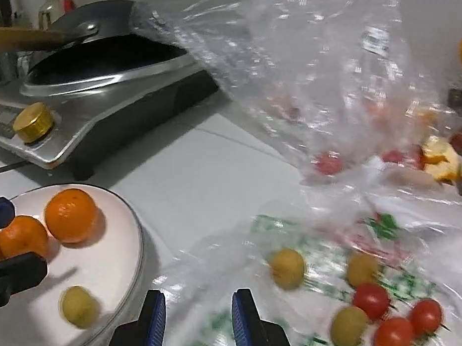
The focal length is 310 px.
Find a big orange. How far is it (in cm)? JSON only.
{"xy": [70, 212], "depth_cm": 22.1}
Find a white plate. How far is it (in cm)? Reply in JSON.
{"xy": [23, 335], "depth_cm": 17.8}
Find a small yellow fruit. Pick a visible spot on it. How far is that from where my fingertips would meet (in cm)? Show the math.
Where the fingertips would meet: pixel (200, 301), depth ~ 12.9 cm
Small yellow fruit: pixel (286, 264), depth ~ 19.8 cm
Forward = object depth - fingertip depth = 19.8 - 12.9 = 6.9 cm
Right of the fingertips ~ 5.8 cm
Down from the fingertips ~ -0.5 cm
Total distance = sqrt(forward**2 + right**2 + down**2) = sqrt(6.9**2 + 5.8**2 + (-0.5)**2) = 9.0 cm
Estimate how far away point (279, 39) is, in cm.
25.1
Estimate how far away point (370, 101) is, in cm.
25.2
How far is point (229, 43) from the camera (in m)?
0.353
